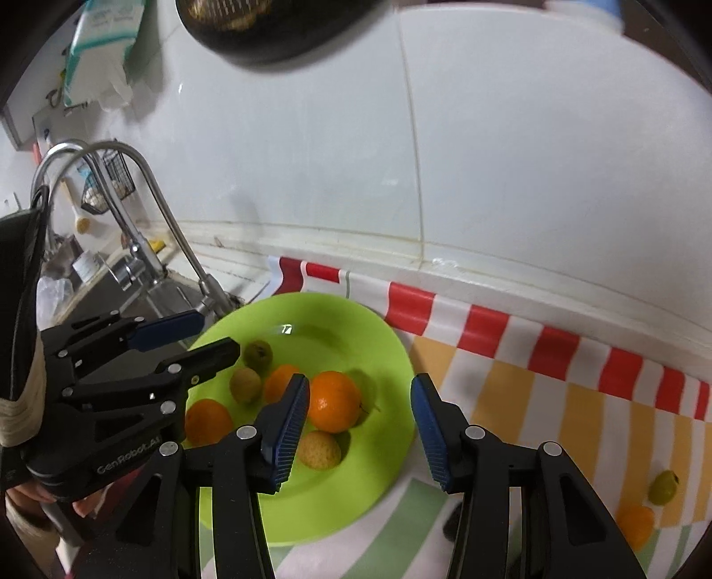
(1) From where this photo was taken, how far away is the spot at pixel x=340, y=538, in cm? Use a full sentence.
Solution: The spot at pixel x=340, y=538 sits 12.5 centimetres from the camera.
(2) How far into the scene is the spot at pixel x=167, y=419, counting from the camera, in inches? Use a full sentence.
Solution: Looking through the camera, the spot at pixel x=167, y=419 is about 3.2 inches away.
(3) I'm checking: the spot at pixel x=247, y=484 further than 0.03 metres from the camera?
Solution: yes
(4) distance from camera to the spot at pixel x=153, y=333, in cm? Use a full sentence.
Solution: Along the camera's viewing axis, the spot at pixel x=153, y=333 is 13.6 centimetres out.
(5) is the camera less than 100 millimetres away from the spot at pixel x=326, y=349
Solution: no
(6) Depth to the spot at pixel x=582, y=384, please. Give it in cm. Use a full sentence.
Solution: The spot at pixel x=582, y=384 has a depth from the camera of 16.2 centimetres.
